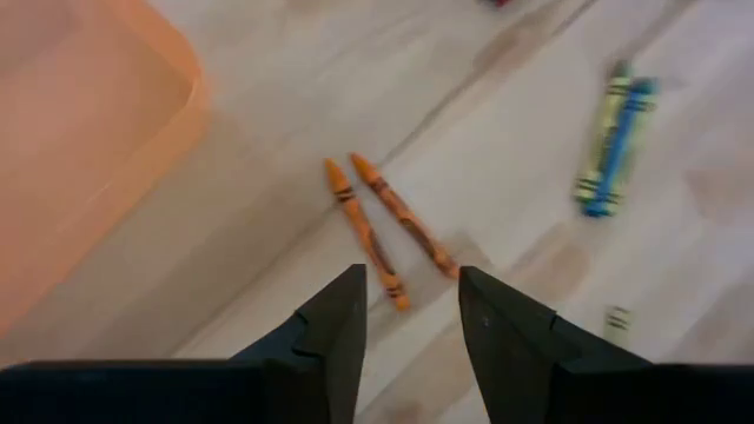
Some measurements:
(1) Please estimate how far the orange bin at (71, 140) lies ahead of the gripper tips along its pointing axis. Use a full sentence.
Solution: The forward distance from the fingertips along the approach axis to the orange bin at (71, 140) is 8.2 cm.
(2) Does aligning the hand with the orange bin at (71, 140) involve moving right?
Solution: no
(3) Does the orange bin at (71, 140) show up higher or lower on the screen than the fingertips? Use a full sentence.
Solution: In the photo, the orange bin at (71, 140) appears higher than the fingertips.
